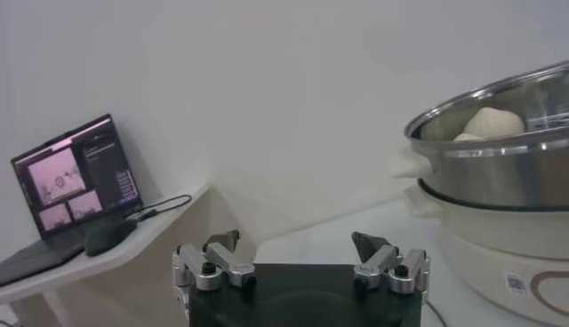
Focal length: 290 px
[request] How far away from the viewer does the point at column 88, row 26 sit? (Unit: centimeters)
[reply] Roughly 71.0 centimeters.
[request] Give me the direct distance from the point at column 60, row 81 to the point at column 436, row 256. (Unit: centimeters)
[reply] Roughly 95.6 centimeters.
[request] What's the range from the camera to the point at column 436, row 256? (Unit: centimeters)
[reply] Roughly 46.9 centimeters.
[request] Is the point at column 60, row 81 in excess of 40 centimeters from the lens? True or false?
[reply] True.
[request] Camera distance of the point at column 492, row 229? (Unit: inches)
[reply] Roughly 11.7 inches.
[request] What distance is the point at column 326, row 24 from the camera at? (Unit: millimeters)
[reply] Roughly 626 millimeters.
